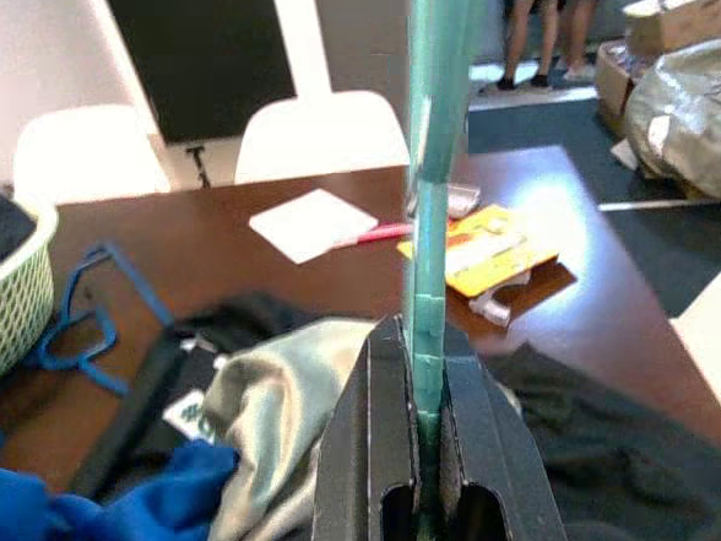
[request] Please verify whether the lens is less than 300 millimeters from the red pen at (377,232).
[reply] No.
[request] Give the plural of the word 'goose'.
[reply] Geese
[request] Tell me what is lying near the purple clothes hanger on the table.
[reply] The hanger is blue, not purple.
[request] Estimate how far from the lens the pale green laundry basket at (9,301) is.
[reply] About 407 millimeters.
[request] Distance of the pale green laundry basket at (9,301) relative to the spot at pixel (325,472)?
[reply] About 437 millimeters.
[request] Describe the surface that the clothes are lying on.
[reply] They are lying on a dark brown, shiny table.
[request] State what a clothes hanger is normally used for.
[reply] It is used for hanging up clothes so they stay neat.
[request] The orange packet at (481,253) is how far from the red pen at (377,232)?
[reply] About 128 millimeters.
